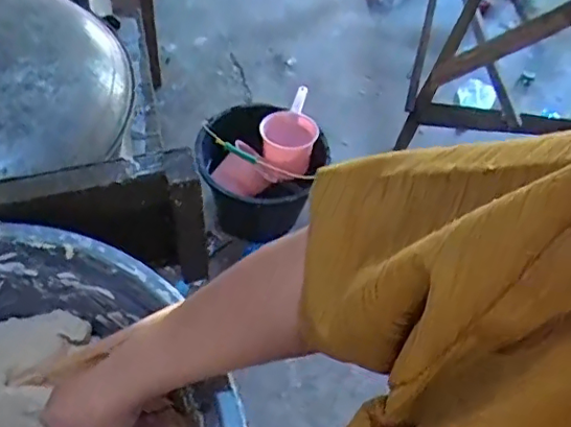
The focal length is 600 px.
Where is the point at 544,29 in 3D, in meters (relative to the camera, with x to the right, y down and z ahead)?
(0.532, -0.379, 1.262)

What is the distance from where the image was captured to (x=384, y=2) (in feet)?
7.230

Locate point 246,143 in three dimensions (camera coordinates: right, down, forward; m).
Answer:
(-0.101, -0.180, 1.548)

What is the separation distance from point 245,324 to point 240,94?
65.37 inches

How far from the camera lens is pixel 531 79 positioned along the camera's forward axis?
1.770m

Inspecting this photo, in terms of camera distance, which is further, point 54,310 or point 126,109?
point 126,109

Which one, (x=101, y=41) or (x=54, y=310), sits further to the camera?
(x=101, y=41)

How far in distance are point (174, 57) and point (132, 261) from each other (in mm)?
1706

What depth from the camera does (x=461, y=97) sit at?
73.54 inches

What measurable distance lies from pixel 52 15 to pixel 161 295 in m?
0.513

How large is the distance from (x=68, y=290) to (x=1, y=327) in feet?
0.296

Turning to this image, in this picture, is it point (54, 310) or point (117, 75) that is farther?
point (117, 75)

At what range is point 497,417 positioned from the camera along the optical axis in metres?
0.212

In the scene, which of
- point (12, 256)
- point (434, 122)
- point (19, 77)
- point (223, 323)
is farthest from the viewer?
point (434, 122)

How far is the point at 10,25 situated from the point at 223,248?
92.5 cm

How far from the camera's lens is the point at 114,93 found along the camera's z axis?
2.590 ft

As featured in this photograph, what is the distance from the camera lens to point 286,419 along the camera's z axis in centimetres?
122.7

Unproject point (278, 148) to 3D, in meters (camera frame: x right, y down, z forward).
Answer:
(-0.017, -0.162, 1.513)

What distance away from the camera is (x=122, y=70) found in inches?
32.71

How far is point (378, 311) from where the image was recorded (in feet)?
0.848

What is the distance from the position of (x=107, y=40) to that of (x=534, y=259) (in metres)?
0.761

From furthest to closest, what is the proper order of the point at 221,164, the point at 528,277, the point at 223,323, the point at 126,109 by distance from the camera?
the point at 221,164
the point at 126,109
the point at 223,323
the point at 528,277

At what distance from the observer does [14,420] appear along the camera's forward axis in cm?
53.3
